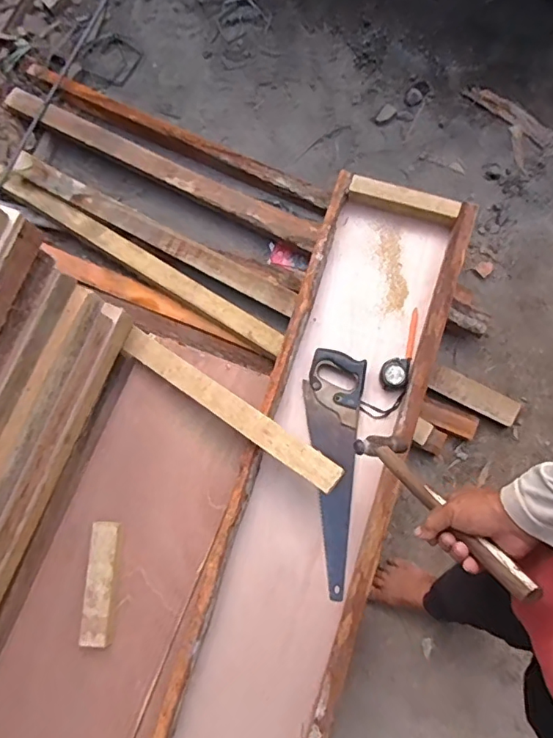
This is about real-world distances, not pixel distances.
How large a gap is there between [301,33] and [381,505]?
134.6 cm

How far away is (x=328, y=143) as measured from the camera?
1.47 metres

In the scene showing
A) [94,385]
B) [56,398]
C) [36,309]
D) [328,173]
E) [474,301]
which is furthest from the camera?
[328,173]

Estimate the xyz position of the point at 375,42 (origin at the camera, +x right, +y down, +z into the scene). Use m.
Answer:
(0.274, -0.900, 1.452)

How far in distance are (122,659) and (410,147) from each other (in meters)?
1.42

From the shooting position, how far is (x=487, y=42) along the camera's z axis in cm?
140.7

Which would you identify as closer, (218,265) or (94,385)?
(94,385)

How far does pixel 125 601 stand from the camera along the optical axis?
103.4cm

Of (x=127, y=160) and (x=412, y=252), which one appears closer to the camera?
(x=412, y=252)

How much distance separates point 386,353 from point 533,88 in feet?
2.96

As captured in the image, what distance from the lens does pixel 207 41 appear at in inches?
61.98

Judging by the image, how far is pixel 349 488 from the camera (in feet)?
3.43

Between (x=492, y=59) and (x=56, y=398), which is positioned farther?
(x=492, y=59)

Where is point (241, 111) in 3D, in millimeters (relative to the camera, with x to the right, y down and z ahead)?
(-99, -742, 1533)

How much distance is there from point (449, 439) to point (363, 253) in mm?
484

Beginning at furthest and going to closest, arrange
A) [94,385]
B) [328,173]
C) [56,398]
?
[328,173] > [94,385] > [56,398]

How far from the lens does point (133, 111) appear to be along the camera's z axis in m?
1.47

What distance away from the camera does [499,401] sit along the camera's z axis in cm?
120.4

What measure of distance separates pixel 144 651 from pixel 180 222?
105.8 cm

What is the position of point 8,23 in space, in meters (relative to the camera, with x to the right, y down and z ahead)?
(-0.793, -1.023, 1.613)

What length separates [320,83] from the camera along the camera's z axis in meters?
1.51

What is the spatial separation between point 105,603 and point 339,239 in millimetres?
899

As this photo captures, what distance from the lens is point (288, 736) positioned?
0.98 metres
